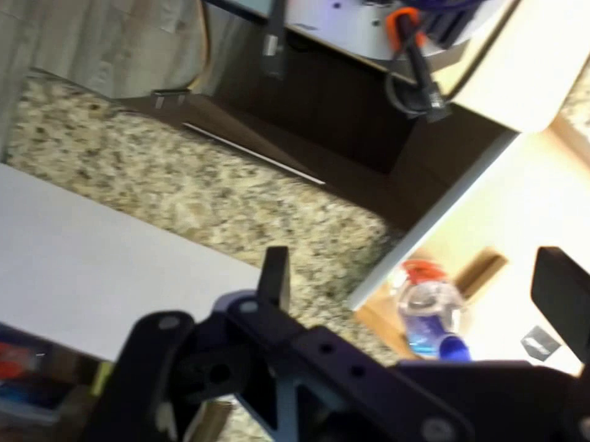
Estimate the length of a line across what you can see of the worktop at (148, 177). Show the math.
Physical span ≈ 45.5 cm
Edges: (15, 113), (361, 280)
Span in pixels = √((361 - 15)² + (280 - 113)²) = 384 px
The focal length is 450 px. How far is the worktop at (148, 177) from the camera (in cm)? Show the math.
Distance from the camera = focal length · physical span / span in pixels = 450 · 45.5 / 384 = 53.3 cm
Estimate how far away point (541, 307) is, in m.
0.155
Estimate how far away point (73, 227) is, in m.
0.447
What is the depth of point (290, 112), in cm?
129.3
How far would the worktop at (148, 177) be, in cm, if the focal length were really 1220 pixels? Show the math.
Distance from the camera = focal length · physical span / span in pixels = 1220 · 45.5 / 384 = 144.6 cm
